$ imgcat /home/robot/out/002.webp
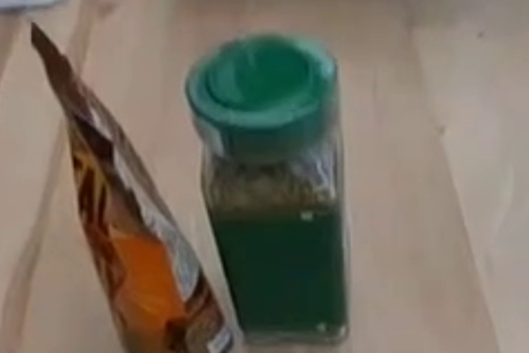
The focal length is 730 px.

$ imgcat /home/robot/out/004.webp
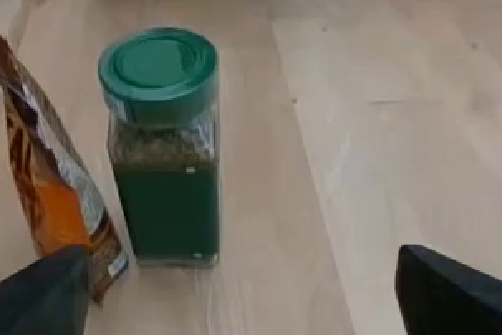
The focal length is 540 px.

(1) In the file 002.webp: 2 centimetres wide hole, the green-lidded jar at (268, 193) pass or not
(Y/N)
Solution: N.
